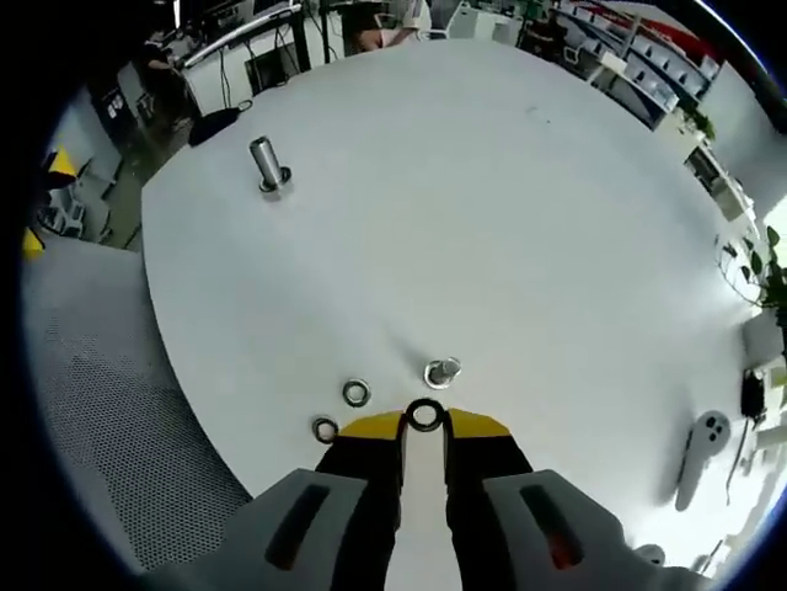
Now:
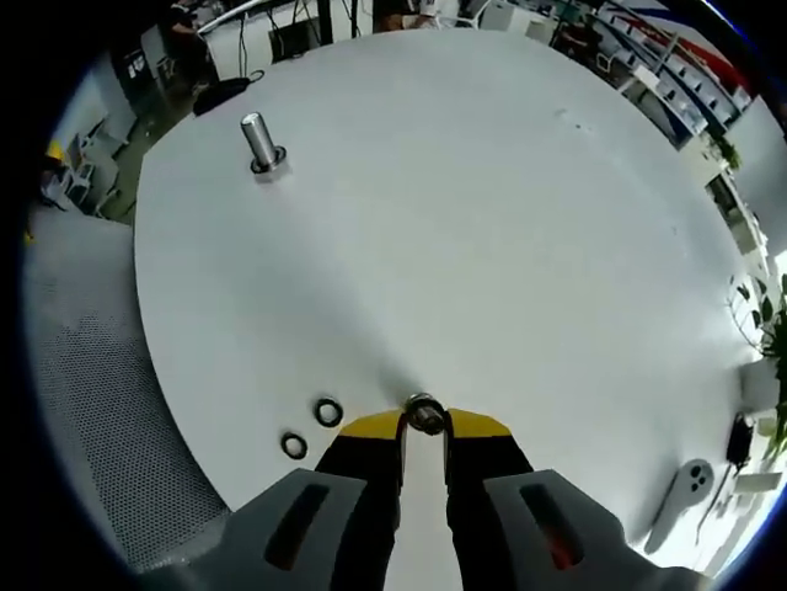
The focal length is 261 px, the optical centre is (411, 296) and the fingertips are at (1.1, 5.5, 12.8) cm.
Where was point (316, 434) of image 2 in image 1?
[346, 415]
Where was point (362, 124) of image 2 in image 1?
[356, 141]
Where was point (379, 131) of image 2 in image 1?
[372, 145]
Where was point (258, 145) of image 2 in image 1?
[266, 166]
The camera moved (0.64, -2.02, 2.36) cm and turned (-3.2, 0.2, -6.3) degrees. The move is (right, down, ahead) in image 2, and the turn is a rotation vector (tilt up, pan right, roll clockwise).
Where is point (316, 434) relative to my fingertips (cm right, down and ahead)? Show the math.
Match in image 1: (346, 415)
Lens distortion: too large to triangulate
Estimated depth ≈ 14.2 cm
Right of the camera ≈ -6.1 cm
Down from the camera ≈ 8.9 cm
From the fingertips = (right, down, depth) − fingertips = (-6.1, 8.9, 14.2) − (1.1, 5.5, 12.8) = (-7.2, 3.4, 1.4) cm
Between the fingers? no
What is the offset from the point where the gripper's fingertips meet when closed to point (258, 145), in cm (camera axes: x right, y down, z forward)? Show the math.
Match in image 1: (266, 166)
Lens distortion: too large to triangulate
Estimated depth ≈ 15.8 cm
Right of the camera ≈ -12.4 cm
Down from the camera ≈ -12.2 cm
From the fingertips = (right, down, depth) − fingertips = (-12.4, -12.2, 15.8) − (1.1, 5.5, 12.8) = (-13.5, -17.7, 3.0) cm
Between the fingers? no
